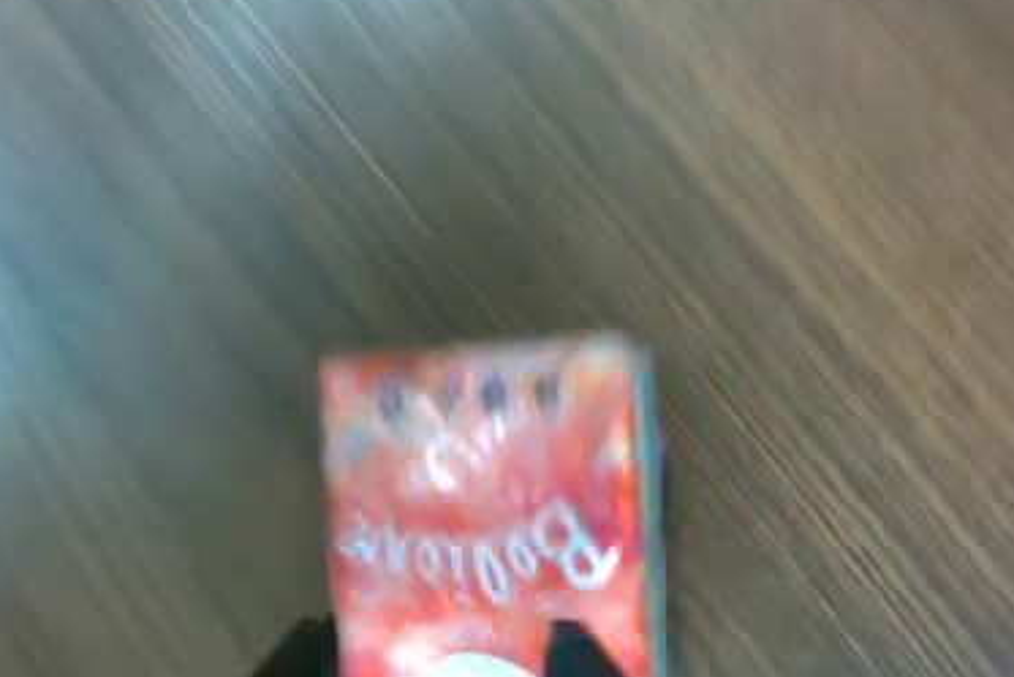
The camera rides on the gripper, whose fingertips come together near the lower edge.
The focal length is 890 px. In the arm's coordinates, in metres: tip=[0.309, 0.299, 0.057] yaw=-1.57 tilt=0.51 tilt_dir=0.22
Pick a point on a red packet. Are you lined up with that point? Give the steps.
Red packet: at (493, 439)
Where the gripper would land: (468, 591)
Error right in the picture ≈ 0.003 m
Error up in the picture ≈ 0.022 m
Picture right, in the arm's axes = (cos(yaw), sin(yaw)) = (cos(-1.57), sin(-1.57)) = (0.001, -1.000)
Picture up, in the arm's axes = (-sin(yaw), cos(yaw)) = (1.000, 0.001)
Move = error right · picture right + error up · picture up = 0.003 · (0.001, -1.000) + 0.022 · (1.000, 0.001) = (0.022, -0.003) m
Goal = tip + move = (0.309, 0.299) + (0.022, -0.003) = (0.331, 0.296) m
Distance to move = √(0.022² + (-0.003)²) = 0.022 m
Lined up (within 0.02 m)? 0.022 ≥ 0.02, so no
